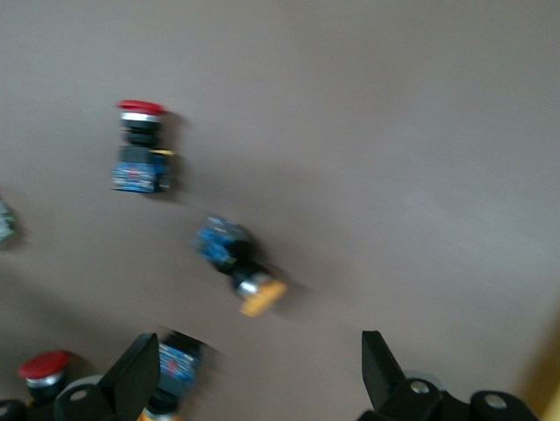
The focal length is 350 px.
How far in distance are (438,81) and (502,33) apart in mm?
58

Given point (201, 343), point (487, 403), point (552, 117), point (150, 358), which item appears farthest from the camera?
point (201, 343)

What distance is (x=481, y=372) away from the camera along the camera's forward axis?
0.28 meters

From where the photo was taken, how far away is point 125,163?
0.29 m

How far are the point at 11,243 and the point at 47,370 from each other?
0.13 m

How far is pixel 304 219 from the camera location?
11.63 inches

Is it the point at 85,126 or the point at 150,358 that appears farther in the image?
the point at 85,126

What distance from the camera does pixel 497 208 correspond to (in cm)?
27.0

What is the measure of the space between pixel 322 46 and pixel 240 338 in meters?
0.26

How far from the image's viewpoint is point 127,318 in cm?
32.6

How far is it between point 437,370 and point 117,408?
0.26 metres

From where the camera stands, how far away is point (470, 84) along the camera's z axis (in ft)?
0.88

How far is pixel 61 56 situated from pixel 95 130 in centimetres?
7.7

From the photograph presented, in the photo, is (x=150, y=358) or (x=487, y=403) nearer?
(x=487, y=403)

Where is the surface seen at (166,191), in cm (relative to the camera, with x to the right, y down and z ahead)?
(-10.4, -1.7, 31.4)

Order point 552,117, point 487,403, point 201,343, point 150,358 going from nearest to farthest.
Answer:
point 487,403 → point 150,358 → point 552,117 → point 201,343

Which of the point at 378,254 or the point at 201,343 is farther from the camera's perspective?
the point at 201,343

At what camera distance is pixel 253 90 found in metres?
0.30

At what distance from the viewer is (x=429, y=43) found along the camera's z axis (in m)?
0.27

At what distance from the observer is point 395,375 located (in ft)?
0.37

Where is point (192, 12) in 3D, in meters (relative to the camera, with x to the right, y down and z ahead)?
(-0.077, -0.174, 0.302)

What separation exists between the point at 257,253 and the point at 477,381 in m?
0.21

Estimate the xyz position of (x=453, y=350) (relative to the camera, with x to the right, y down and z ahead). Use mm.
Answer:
(143, 116, 280)
